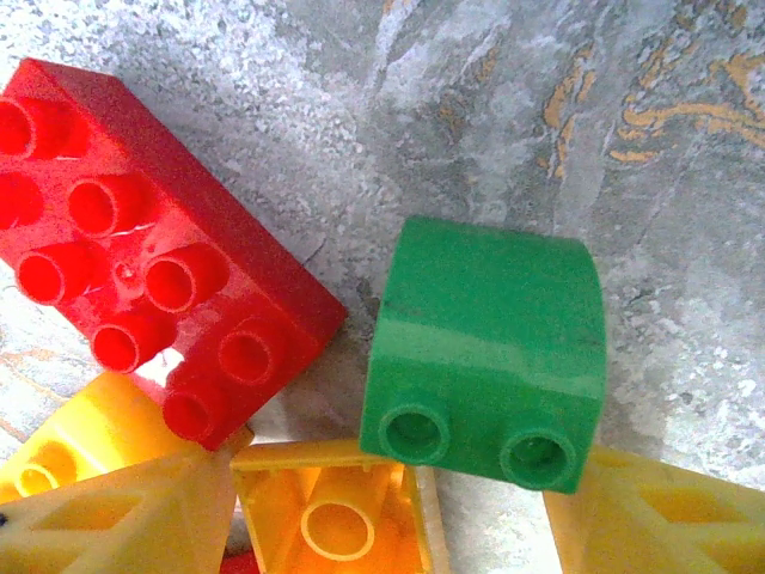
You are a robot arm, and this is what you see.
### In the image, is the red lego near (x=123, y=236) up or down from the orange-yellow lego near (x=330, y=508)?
up

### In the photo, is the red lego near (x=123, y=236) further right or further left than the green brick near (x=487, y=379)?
left

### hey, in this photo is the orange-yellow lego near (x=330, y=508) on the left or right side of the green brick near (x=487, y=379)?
left

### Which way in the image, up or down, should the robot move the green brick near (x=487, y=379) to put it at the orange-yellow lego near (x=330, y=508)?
down

